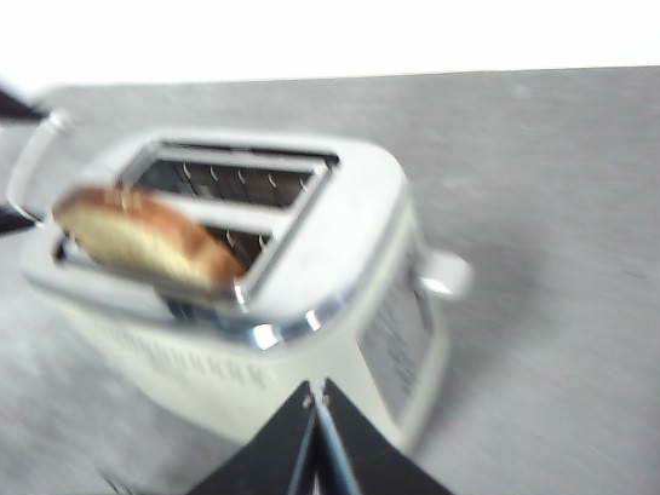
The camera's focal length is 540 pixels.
* **lateral move to align with the toaster near (338,295) (m; count left as positive):** -0.010
* **jaw tip to the bread near (120,224) distance (m):** 0.210
* **the toaster near (338,295) distance along gripper axis (m):** 0.142
